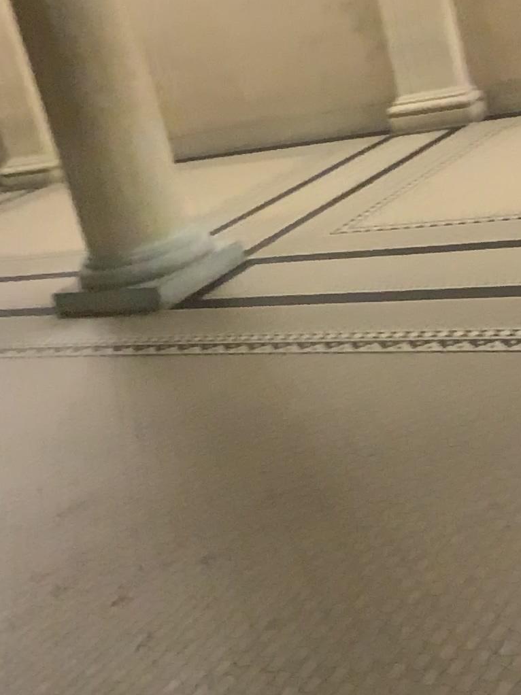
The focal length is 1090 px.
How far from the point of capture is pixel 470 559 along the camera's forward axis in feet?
8.42

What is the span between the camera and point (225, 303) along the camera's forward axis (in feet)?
16.3

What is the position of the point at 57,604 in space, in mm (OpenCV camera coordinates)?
(-506, 639, 2871)

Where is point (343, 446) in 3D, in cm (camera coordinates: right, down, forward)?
(25, 29, 330)

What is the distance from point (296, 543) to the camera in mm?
2842

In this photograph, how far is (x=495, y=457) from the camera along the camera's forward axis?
300 cm

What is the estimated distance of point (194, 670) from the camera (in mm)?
2450

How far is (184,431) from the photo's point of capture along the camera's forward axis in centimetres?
373

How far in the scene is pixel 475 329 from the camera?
3949mm

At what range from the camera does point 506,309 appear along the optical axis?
13.3ft

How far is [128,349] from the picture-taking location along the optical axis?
15.5 ft
